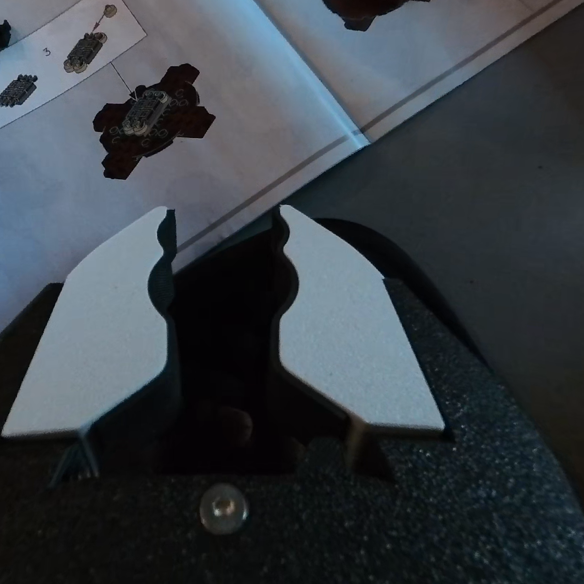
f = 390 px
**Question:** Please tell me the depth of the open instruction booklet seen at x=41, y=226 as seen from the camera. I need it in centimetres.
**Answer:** approximately 13.8 cm

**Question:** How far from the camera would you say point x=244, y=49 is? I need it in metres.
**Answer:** approximately 0.157 m

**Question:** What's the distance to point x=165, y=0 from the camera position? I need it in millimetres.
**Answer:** approximately 151 mm

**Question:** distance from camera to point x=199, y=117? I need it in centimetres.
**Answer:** approximately 15.2 cm

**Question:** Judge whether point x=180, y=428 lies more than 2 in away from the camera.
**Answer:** yes

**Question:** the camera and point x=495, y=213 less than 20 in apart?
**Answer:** yes

